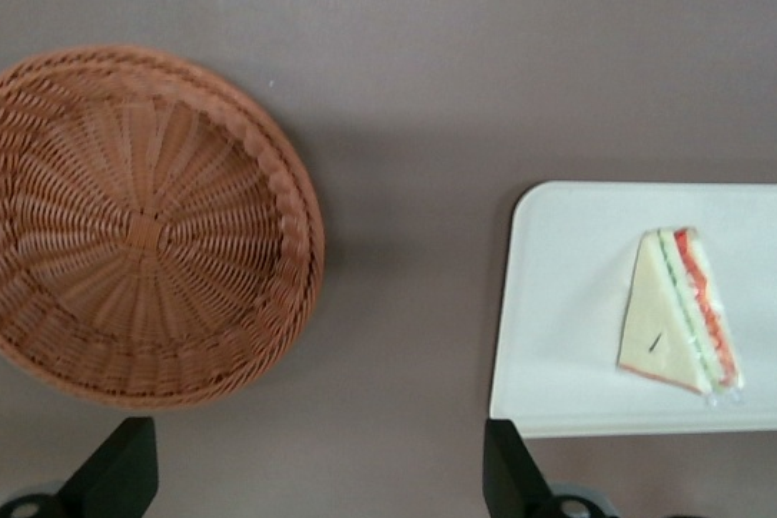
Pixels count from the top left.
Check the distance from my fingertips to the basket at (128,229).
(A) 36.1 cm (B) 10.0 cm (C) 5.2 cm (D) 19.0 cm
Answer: A
